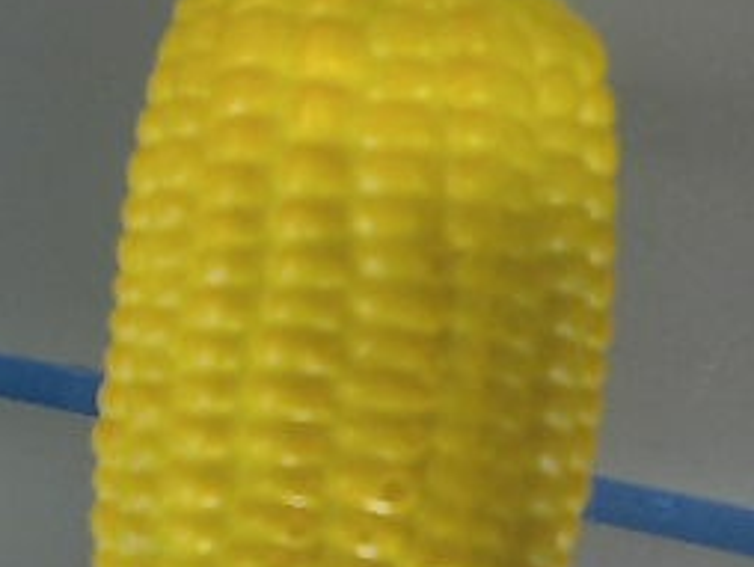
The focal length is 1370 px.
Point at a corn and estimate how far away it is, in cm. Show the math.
Pixel: (360, 325)
Edge pixels: (102, 411), (585, 472)
Size in the image = √((585 - 102)² + (472 - 411)²) = 487 px
Real size ≈ 4.9 cm
Depth = focal length · real size / size in the image = 1370 · 4.9 / 487 = 13.8 cm
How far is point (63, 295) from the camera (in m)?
0.318
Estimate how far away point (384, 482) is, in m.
0.130
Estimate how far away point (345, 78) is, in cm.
13.6
